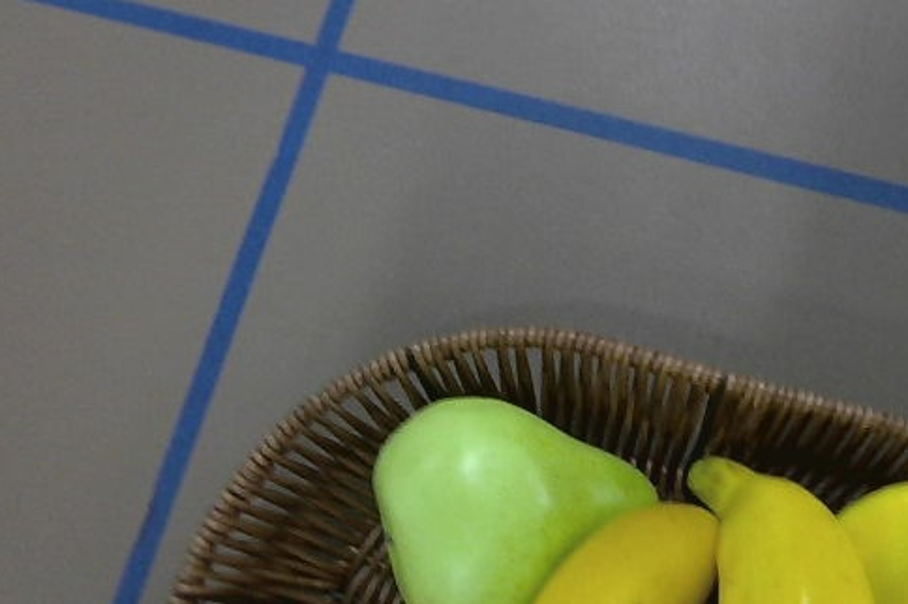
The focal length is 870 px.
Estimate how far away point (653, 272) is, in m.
0.29
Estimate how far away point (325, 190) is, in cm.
30.9
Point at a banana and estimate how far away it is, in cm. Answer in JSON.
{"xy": [651, 603], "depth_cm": 16.1}
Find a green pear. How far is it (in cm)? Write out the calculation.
Location: (488, 494)
Opposite edges: (398, 583), (560, 432)
Span in the image = √((560 − 398)² + (583 − 432)²) = 221 px
Actual span ≈ 5.7 cm
Depth = focal length × actual span ÷ span in the image = 870 × 5.7 ÷ 221 = 22.4 cm
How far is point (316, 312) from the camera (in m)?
0.30
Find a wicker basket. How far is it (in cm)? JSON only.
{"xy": [284, 584], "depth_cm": 26.3}
